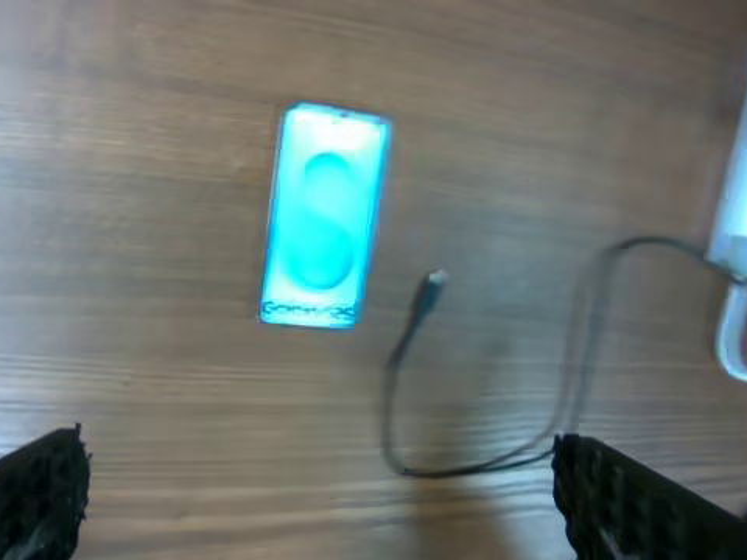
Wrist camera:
**Question:** What's the along-axis gap between the gripper tips and the turquoise-screened rectangular phone?
**Answer:** 26.2 centimeters

